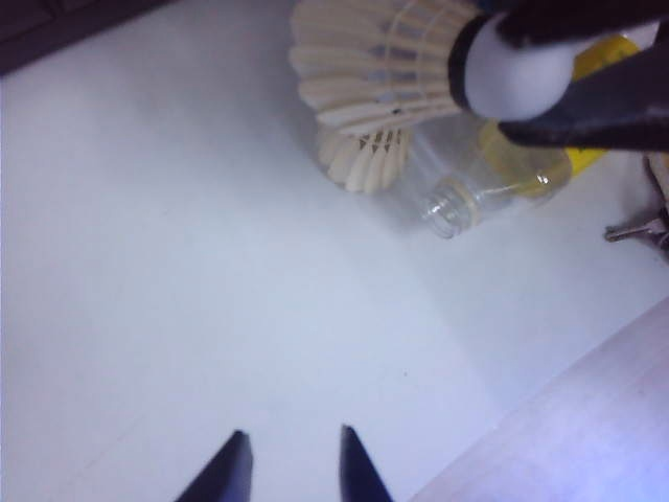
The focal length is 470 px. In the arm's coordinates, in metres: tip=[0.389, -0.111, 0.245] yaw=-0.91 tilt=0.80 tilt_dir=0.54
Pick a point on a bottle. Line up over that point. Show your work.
Bottle: pixel (498, 175)
Spot straight below the gripper: (283, 410)
Offset right in the picture ~ 0.107 m
Offset up in the picture ~ 0.125 m
Picture right, in the arm's axes = (cos(yaw), sin(yaw)) = (cos(-0.91), sin(-0.91)) = (0.614, -0.790)
Picture up, in the arm's axes = (-sin(yaw), cos(yaw)) = (0.790, 0.614)
Move = offset right * picture right + offset up * picture up = 0.107 * (0.614, -0.790) + 0.125 * (0.790, 0.614) = (0.164, -0.008) m
New position = tip + move = (0.389, -0.111) + (0.164, -0.008) = (0.553, -0.119) m
Distance to move = sqrt(0.164**2 + (-0.008)**2) = 0.164 m
Lined up already (within 0.02 m)? 0.164 >= 0.02, so no
